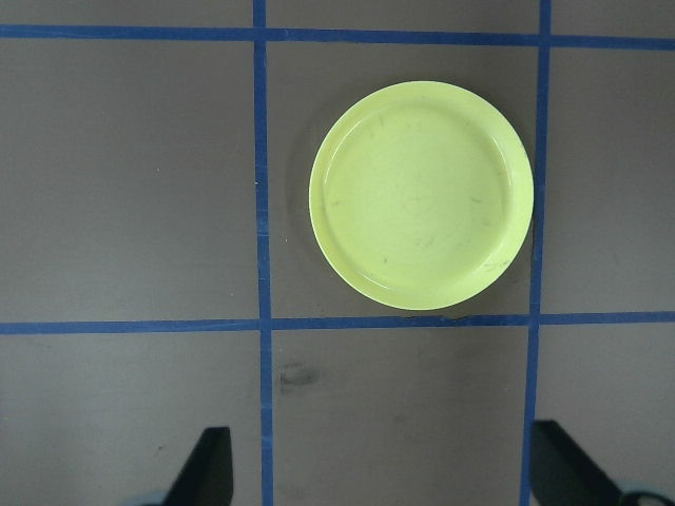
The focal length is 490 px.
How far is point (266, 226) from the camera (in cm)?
41.2
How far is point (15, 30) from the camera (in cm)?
38.0
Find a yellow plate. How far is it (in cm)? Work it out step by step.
Position in the image: (420, 183)
Edge pixels: (420, 81), (420, 309)
Size in pixels = 309 − 81 = 228 px
True size ≈ 18.8 cm
Depth = focal length × true size ÷ size in pixels = 490 × 18.8 ÷ 228 = 40.4 cm
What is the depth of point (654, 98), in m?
0.42
